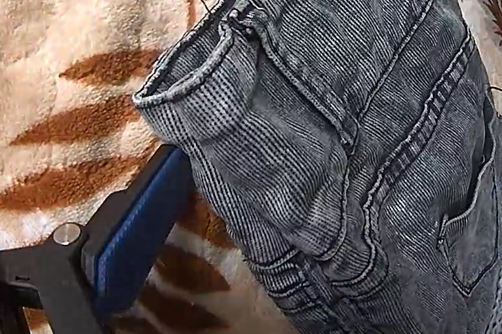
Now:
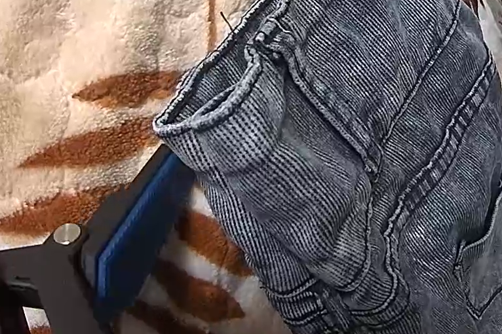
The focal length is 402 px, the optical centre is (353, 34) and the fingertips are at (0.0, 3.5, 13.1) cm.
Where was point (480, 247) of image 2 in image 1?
[463, 222]
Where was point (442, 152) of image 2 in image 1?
[420, 127]
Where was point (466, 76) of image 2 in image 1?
[444, 52]
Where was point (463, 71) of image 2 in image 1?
[440, 47]
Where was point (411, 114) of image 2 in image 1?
[388, 89]
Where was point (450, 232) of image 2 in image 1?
[432, 206]
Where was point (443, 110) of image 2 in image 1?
[421, 85]
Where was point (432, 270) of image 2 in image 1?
[415, 244]
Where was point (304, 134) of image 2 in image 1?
[278, 106]
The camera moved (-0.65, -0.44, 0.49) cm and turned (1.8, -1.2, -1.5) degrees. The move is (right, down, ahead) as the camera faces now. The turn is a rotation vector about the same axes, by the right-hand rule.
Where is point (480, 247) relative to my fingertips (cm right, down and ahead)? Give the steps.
Match in image 1: (463, 222)
Lens distortion: too large to triangulate
Depth ≈ 17.5 cm
Right of the camera ≈ 6.4 cm
Down from the camera ≈ 10.8 cm
From the fingertips = (right, down, depth) - fingertips = (6.4, 10.8, 17.5) - (0.0, 3.5, 13.1) = (6.4, 7.3, 4.4) cm
Between the fingers? no
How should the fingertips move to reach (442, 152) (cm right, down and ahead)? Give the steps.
Match in image 1: (420, 127)
Lens distortion: too large to triangulate
Depth ≈ 17.0 cm
Right of the camera ≈ 3.9 cm
Down from the camera ≈ 5.3 cm
From the fingertips = (right, down, depth) - fingertips = (3.9, 5.3, 17.0) - (0.0, 3.5, 13.1) = (3.9, 1.8, 3.9) cm
Between the fingers? no
